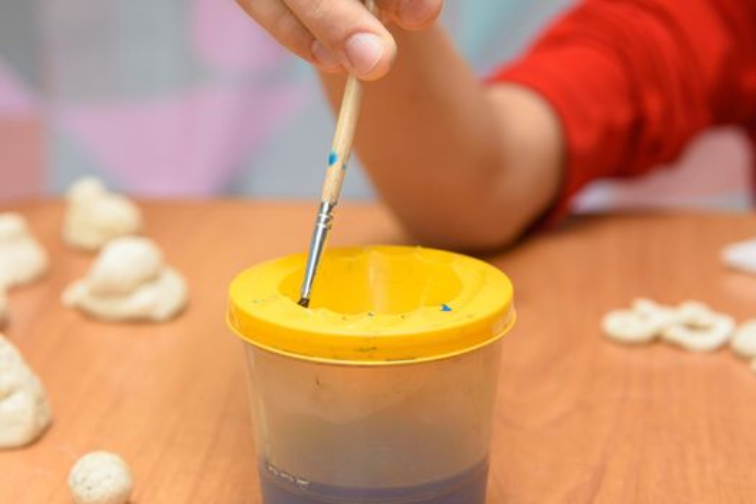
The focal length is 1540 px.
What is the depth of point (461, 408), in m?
0.40
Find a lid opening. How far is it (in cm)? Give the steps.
Position in the image: (378, 281)
Edge pixels: (280, 285), (461, 280)
Apparent size = √((461 − 280)² + (285 − 280)²) = 181 px
Real size ≈ 5.2 cm
Depth = focal length × real size / apparent size = 1540 × 5.2 / 181 = 44.2 cm
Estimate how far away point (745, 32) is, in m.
0.80
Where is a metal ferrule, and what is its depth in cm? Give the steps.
Position in the image: (317, 246)
Edge pixels: (303, 298), (327, 202)
Apparent size = √((327 − 303)² + (298 − 202)²) = 99 px
Real size ≈ 2.7 cm
Depth = focal length × real size / apparent size = 1540 × 2.7 / 99 = 42.0 cm
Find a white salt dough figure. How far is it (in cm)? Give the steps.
Position in the image: (128, 284)
Edge pixels: (66, 288), (185, 282)
Apparent size = √((185 − 66)² + (288 − 282)²) = 119 px
Real size ≈ 4.5 cm
Depth = focal length × real size / apparent size = 1540 × 4.5 / 119 = 58.2 cm
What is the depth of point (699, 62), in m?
0.77
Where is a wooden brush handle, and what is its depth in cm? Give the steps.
Position in the image: (343, 140)
Edge pixels: (329, 202), (356, 78)
Apparent size = √((356 − 329)² + (202 − 78)²) = 127 px
Real size ≈ 3.5 cm
Depth = focal length × real size / apparent size = 1540 × 3.5 / 127 = 42.4 cm
